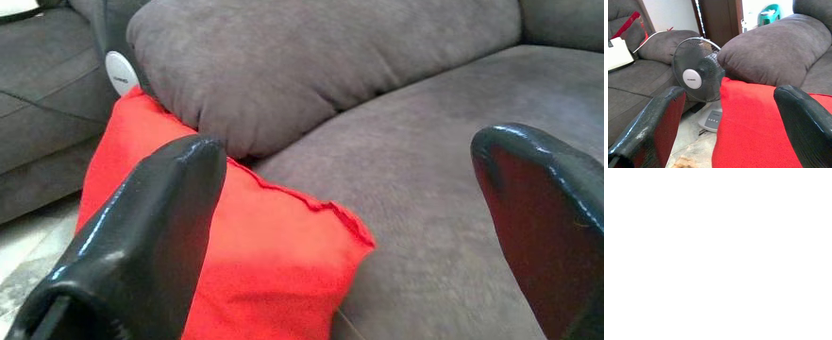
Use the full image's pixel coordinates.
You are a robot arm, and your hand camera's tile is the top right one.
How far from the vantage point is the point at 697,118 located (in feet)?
3.29

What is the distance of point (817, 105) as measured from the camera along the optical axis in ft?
0.22

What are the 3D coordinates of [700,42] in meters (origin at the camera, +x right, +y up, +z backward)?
(-0.091, 0.183, -0.638)

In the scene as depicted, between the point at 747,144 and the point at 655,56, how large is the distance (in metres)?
0.78

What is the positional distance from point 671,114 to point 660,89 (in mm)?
742

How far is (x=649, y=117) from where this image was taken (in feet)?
0.20

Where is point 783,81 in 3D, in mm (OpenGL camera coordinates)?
(166, 4, -370)

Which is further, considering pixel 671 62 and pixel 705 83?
pixel 671 62

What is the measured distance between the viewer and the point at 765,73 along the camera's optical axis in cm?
37.6

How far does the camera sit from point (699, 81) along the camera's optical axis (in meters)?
0.65

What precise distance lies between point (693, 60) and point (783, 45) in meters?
0.40

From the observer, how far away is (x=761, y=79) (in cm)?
38.6

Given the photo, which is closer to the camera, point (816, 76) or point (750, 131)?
point (750, 131)

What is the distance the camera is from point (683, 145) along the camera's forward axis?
0.83 metres

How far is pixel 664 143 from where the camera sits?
0.07 meters

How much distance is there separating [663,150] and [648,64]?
2.940 feet

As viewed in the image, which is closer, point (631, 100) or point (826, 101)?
point (826, 101)
